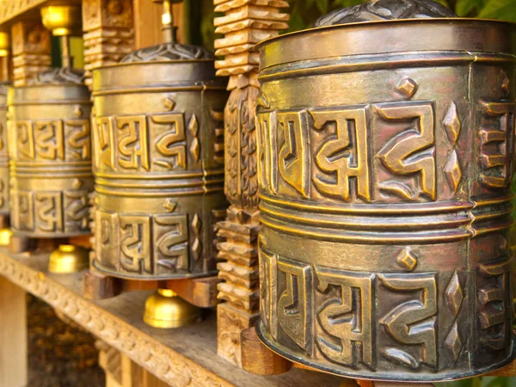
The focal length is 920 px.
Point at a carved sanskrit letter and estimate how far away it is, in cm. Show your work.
Location: (347, 317)
Opposite edges: (342, 272), (352, 365)
Apparent size = sqrt((352 - 342)^2 + (365 - 272)^2) = 94 px
Physical size ≈ 8.7 cm
Distance from the camera = focal length * physical size / apparent size = 920 * 8.7 / 94 = 85.1 cm
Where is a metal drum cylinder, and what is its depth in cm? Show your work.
Location: (158, 163)
Opposite edges: (153, 279), (163, 45)
Apparent size = sqrt((163 - 153)^2 + (279 - 45)^2) = 234 px
Physical size ≈ 28.2 cm
Distance from the camera = focal length * physical size / apparent size = 920 * 28.2 / 234 = 110.9 cm
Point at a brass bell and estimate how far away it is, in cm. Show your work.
Location: (169, 310)
Opposite edges: (145, 307), (199, 315)
Apparent size = sqrt((199 - 145)^2 + (315 - 307)^2) = 55 px
Physical size ≈ 7.2 cm
Distance from the camera = focal length * physical size / apparent size = 920 * 7.2 / 55 = 120.4 cm
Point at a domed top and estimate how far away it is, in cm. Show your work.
Location: (168, 53)
Opposite edges: (120, 60), (211, 52)
Apparent size = sqrt((211 - 120)^2 + (60 - 52)^2) = 91 px
Physical size ≈ 11.1 cm
Distance from the camera = focal length * physical size / apparent size = 920 * 11.1 / 91 = 112.2 cm
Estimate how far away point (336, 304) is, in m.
0.855
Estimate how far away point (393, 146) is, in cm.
82.4
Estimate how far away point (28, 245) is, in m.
1.477
